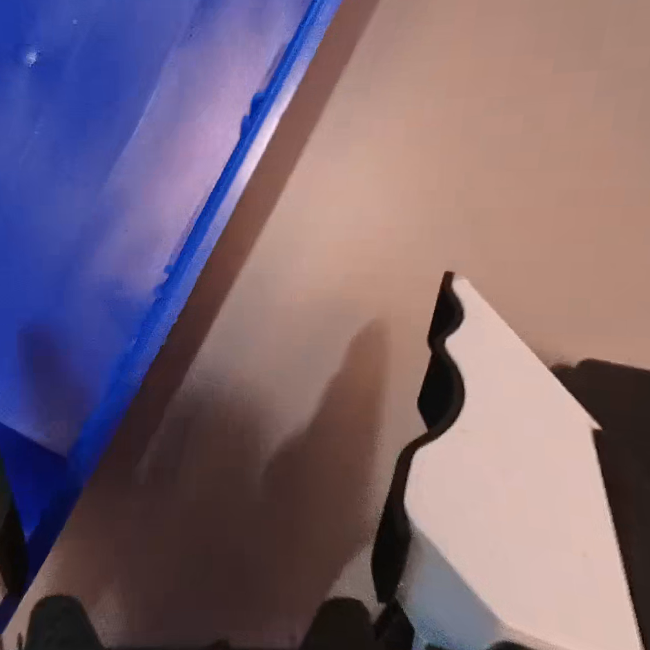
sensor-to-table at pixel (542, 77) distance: 22.1 centimetres.
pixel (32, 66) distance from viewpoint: 18.9 centimetres.
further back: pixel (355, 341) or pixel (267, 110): Pixel (355, 341).
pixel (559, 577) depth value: 7.2 centimetres.
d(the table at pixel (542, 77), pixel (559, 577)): 19.7 centimetres.
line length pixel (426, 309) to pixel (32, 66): 17.6 centimetres.
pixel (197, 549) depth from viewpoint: 21.3 centimetres.
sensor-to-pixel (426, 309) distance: 22.1 centimetres.
